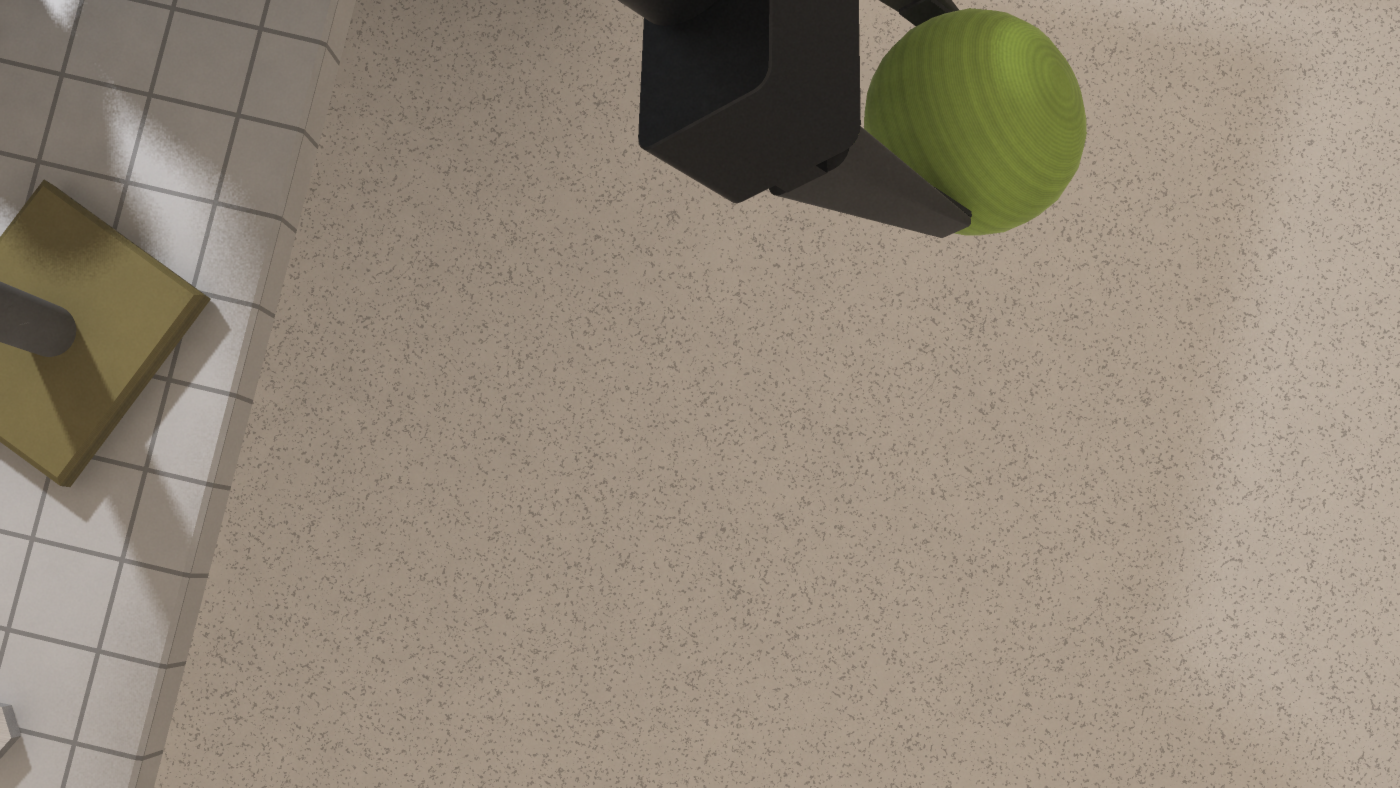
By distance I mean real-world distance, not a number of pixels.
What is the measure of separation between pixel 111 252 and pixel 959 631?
0.862 m

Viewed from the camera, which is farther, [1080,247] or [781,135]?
[1080,247]

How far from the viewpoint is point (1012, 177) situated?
568 millimetres

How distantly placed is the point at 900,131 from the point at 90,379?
11.62 inches

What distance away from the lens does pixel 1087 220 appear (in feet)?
4.718

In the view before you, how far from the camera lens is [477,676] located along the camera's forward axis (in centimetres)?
140.7

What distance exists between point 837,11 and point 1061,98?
0.088 meters

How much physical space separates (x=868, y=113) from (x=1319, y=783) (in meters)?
0.975

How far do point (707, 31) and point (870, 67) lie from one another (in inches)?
37.62

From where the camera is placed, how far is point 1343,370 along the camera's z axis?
4.686ft

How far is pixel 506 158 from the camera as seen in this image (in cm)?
144.2

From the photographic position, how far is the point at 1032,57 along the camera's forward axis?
1.868 ft

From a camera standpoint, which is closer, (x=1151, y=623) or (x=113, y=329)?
(x=113, y=329)

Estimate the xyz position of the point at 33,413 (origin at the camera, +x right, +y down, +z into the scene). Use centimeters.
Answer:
(-22.9, 0.7, 67.0)

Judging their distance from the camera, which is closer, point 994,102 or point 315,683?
point 994,102

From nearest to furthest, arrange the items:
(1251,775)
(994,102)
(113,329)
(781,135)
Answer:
1. (781,135)
2. (994,102)
3. (113,329)
4. (1251,775)

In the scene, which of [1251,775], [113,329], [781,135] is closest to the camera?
[781,135]

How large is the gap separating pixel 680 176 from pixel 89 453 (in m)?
0.811

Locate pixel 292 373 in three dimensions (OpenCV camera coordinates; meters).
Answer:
(-0.298, -0.015, 1.427)

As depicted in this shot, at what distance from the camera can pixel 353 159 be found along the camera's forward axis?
144.1 centimetres

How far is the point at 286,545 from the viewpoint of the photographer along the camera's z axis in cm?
141.5

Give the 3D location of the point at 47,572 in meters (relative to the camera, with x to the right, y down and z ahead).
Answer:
(-0.228, 0.062, 0.680)

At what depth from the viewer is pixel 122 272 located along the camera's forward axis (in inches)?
26.54
